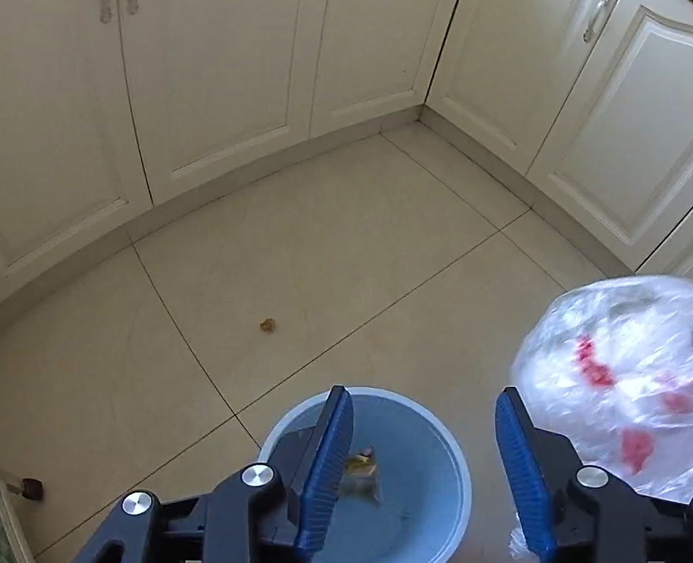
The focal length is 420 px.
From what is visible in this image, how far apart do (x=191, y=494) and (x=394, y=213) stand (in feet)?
2.599

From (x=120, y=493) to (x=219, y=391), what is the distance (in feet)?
0.916

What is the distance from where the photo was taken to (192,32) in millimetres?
623

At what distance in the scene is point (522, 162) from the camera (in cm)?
107.0

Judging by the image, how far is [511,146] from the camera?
3.532 feet

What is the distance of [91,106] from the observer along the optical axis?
59.6cm

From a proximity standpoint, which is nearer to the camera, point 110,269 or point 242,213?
point 110,269

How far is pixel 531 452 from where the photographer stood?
0.080m

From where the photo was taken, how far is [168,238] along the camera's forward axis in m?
0.925

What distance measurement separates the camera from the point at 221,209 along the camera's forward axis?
0.992m

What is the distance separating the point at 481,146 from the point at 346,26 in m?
0.559

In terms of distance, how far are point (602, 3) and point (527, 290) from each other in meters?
0.729

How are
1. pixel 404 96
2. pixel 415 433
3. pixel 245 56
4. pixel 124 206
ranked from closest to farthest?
pixel 415 433, pixel 245 56, pixel 124 206, pixel 404 96

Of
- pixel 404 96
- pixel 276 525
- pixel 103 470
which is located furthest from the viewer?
pixel 404 96

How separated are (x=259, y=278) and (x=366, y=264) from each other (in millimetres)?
242

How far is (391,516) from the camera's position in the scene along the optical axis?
597mm

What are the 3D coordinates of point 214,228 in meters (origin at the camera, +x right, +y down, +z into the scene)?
(-0.316, -0.124, 0.958)

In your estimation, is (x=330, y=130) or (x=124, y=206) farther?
(x=330, y=130)

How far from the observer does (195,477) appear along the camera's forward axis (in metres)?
0.636

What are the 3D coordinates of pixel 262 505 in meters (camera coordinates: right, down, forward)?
(-0.018, 0.042, 0.071)

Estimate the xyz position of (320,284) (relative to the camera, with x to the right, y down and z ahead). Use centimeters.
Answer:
(-5.5, 0.7, 90.0)

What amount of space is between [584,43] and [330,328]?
0.871m
